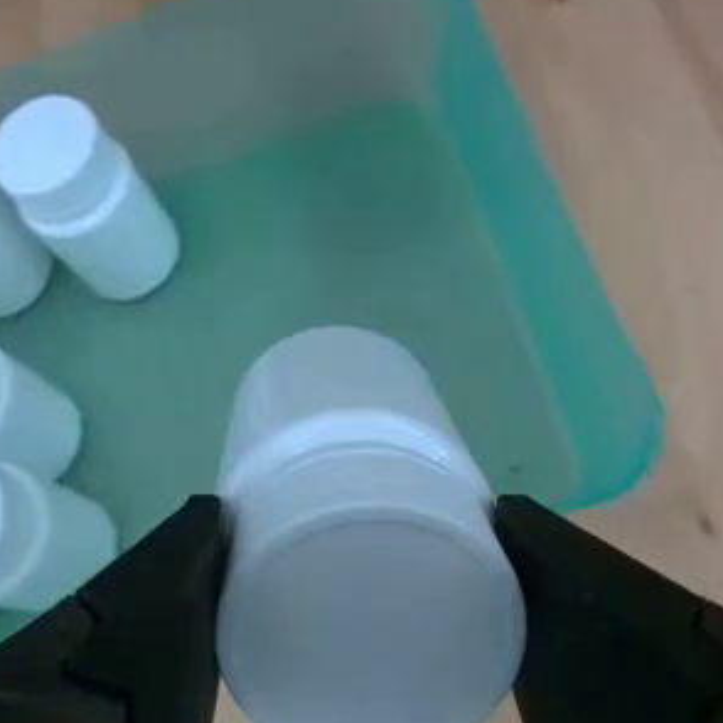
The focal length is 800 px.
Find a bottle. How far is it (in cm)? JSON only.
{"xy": [65, 173], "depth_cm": 23.6}
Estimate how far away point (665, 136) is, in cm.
27.2
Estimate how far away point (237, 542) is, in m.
0.092
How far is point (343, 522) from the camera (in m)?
0.084
